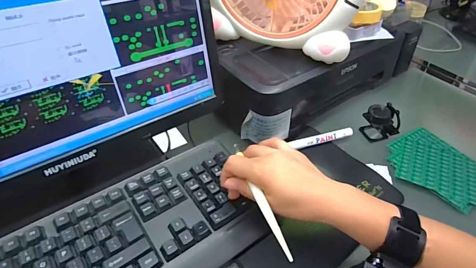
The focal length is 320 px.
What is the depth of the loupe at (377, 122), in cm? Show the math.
Opposite edges: (360, 127), (400, 126)
True size: about 7.2 cm
Apparent size = sqrt((400 - 360)^2 + (127 - 126)^2) = 40 px
Distance = focal length * true size / apparent size = 320 * 7.2 / 40 = 57.6 cm
